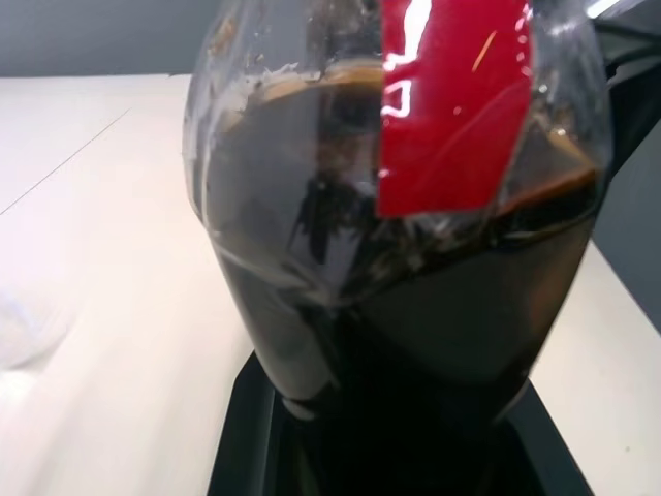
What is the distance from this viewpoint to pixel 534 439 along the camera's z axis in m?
0.066

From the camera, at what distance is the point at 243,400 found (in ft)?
0.220

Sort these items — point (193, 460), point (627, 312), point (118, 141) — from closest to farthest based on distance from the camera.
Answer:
point (193, 460) → point (627, 312) → point (118, 141)

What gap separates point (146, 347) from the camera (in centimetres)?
19.2

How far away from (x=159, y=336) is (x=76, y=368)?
38 millimetres

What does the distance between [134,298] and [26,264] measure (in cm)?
8.5

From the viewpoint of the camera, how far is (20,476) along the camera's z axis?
5.84 inches

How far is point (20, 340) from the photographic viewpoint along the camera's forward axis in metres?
0.199

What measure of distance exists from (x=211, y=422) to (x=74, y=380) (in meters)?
0.069

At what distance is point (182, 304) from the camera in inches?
8.42

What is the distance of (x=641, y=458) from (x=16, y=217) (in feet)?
1.260

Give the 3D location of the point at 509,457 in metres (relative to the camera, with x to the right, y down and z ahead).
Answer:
(0.028, 0.032, 0.062)

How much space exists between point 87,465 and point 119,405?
0.025m

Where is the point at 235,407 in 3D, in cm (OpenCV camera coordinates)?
(-1.6, 2.6, 6.7)

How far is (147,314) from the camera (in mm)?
209

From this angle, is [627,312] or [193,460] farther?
[627,312]

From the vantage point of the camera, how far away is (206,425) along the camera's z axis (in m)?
0.162

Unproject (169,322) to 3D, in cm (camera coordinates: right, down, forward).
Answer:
(-8.1, 3.7, 20.4)

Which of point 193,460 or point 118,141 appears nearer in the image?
point 193,460

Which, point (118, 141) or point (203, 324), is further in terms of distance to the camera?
point (118, 141)

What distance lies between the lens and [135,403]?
170mm

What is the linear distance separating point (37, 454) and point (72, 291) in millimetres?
93

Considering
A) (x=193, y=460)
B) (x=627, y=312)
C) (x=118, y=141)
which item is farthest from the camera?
(x=118, y=141)
